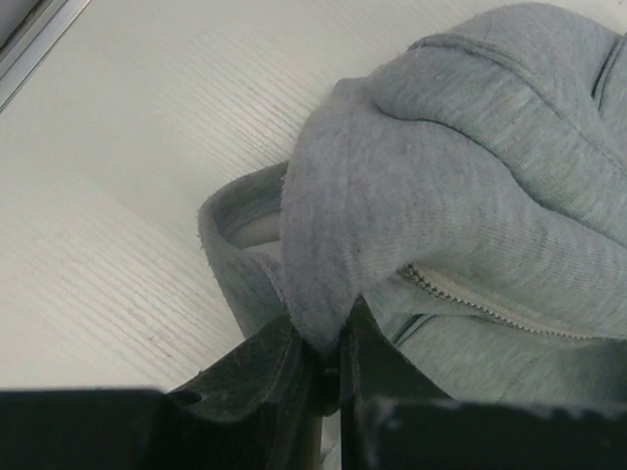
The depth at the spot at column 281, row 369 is 9 cm.
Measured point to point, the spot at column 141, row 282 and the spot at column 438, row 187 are 20 cm apart.
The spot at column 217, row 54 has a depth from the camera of 29 cm.
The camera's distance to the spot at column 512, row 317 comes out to 17 cm.
